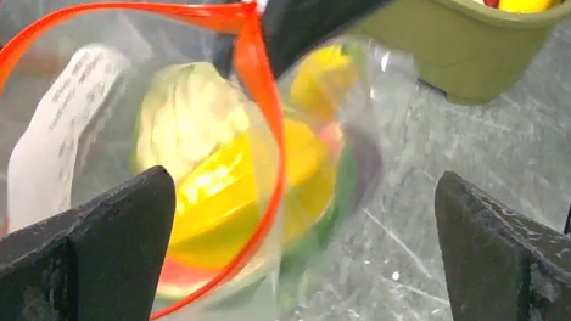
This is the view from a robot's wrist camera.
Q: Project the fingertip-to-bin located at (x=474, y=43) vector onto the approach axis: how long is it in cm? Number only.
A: 28.5
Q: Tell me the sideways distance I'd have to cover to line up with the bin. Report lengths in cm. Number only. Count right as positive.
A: +14.3
